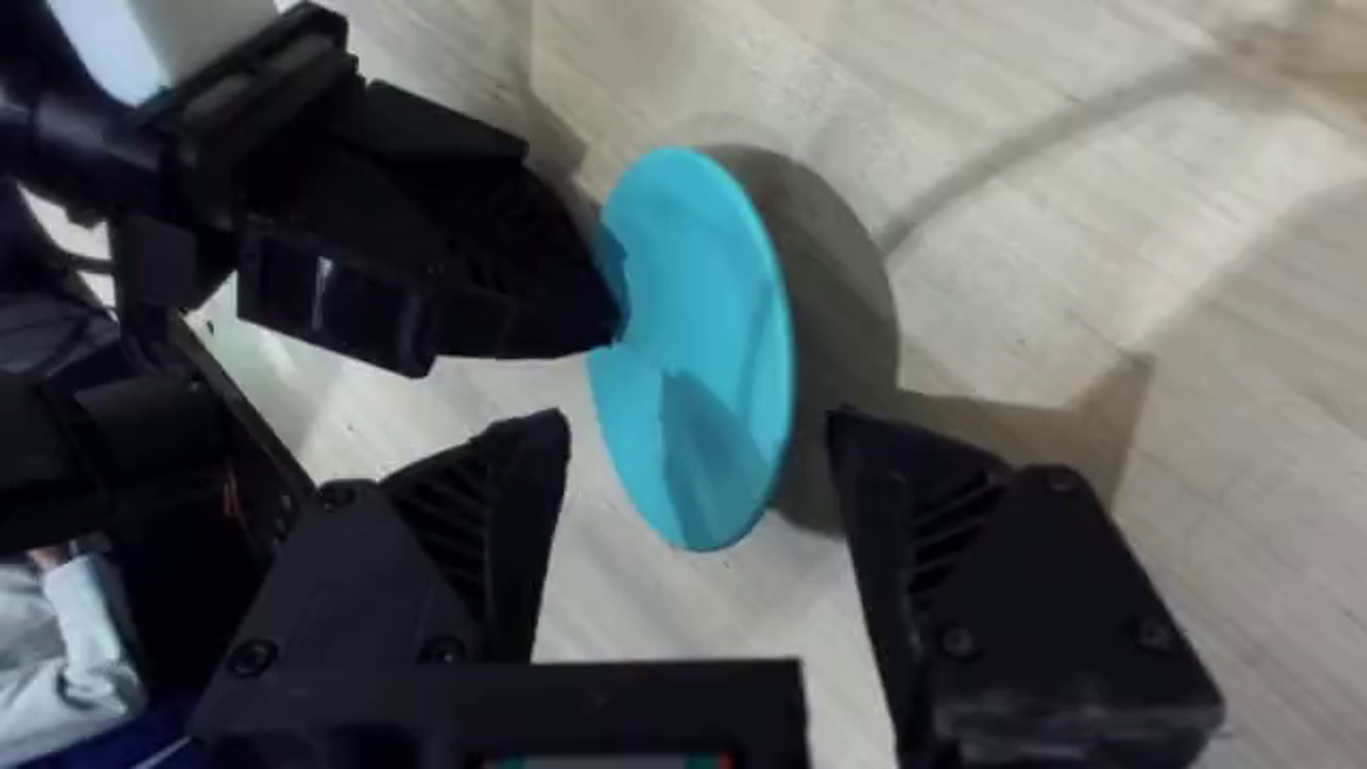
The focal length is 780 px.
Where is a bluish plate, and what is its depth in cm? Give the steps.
Pixel: (690, 381)
Opposite edges: (690, 150), (690, 547)
Apparent size = 547 - 150 = 397 px
Actual size ≈ 10.9 cm
Distance = focal length · actual size / apparent size = 780 · 10.9 / 397 = 21.4 cm
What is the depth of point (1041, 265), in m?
0.19
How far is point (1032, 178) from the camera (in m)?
0.18
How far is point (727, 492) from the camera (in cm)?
20.4
